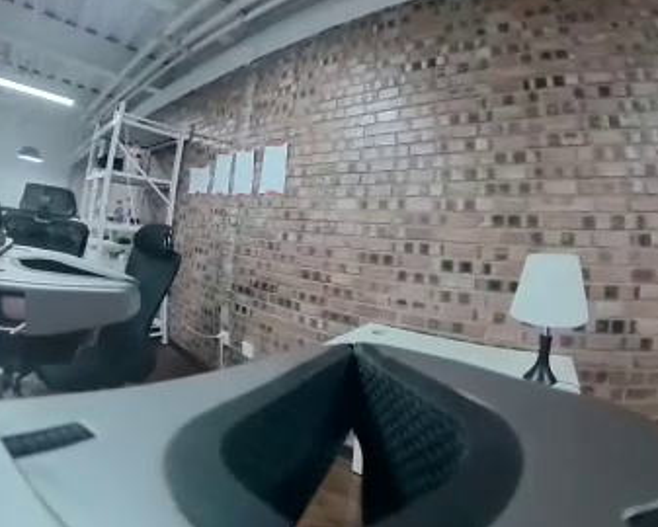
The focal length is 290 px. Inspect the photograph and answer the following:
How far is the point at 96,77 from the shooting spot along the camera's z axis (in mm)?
2832

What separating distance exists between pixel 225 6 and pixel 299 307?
2043 mm

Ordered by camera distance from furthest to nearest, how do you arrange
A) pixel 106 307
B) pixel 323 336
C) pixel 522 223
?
pixel 323 336 → pixel 522 223 → pixel 106 307

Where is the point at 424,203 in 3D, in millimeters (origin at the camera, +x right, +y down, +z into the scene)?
(382, -229, 1110)

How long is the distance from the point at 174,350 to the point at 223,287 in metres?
0.97

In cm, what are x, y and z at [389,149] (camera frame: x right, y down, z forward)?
(26.1, -49.0, 117.9)

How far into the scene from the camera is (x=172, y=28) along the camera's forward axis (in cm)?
155.9

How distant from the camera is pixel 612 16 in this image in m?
0.54

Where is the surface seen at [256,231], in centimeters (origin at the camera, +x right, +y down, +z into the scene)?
(-42.9, -18.1, 172.3)

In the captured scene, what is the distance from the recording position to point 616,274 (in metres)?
0.72

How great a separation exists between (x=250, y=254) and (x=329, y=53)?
4.122 ft

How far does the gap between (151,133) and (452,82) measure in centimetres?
237.6

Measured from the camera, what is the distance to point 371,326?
4.025ft

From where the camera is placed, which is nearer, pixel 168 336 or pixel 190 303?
pixel 190 303

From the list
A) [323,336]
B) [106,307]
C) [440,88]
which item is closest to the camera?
[106,307]

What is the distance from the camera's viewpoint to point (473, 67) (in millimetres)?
911

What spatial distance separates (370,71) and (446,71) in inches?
15.41

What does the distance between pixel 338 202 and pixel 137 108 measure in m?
3.73

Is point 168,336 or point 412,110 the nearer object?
point 412,110

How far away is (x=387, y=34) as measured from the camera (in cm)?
111.5

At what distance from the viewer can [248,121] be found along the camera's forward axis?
1752mm

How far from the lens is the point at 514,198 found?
0.90 m

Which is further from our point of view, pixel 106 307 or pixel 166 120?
pixel 166 120
